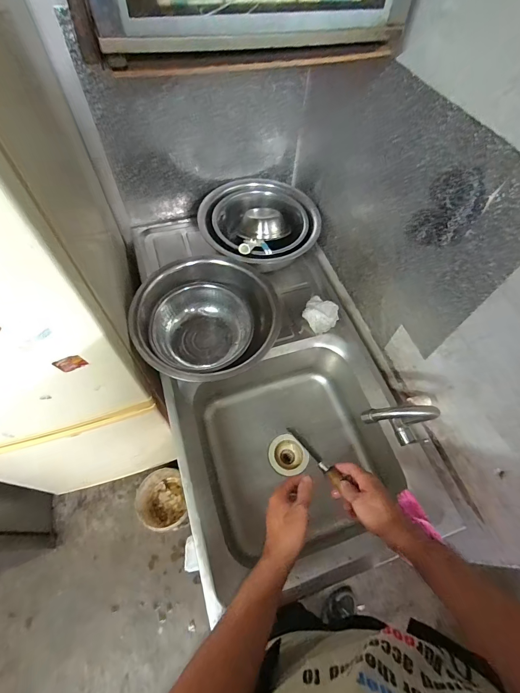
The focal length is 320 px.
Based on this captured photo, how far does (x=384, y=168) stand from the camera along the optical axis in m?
0.660

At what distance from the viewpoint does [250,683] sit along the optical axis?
35.7 centimetres

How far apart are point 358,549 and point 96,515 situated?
1.155m

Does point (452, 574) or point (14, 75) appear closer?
point (452, 574)

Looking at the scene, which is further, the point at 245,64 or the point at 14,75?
the point at 14,75

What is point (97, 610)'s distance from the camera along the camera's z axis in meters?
1.156

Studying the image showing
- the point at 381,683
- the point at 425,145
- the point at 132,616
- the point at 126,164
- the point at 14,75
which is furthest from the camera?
the point at 132,616

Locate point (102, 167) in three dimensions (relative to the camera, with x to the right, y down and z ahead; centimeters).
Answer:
(-40.7, -46.1, 83.5)

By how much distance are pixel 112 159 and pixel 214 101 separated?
30.0cm

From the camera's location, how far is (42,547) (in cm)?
122.8

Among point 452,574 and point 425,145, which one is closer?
point 452,574

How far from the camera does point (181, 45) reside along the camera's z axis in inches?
16.52

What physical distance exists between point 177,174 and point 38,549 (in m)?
1.428

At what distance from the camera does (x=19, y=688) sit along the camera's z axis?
1.050 metres

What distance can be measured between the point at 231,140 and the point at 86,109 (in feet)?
1.199

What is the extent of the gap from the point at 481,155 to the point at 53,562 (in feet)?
5.660

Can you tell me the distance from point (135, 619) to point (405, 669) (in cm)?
120.4

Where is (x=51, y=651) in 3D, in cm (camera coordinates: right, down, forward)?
(-70.9, 103.8, 110.2)

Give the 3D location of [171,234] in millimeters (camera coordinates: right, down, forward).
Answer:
(-275, -348, 1006)

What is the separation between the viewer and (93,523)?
1304mm

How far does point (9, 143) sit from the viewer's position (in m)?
0.650

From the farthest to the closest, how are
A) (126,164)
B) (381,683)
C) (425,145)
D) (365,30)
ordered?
(126,164) → (425,145) → (365,30) → (381,683)

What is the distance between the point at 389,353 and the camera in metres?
0.782
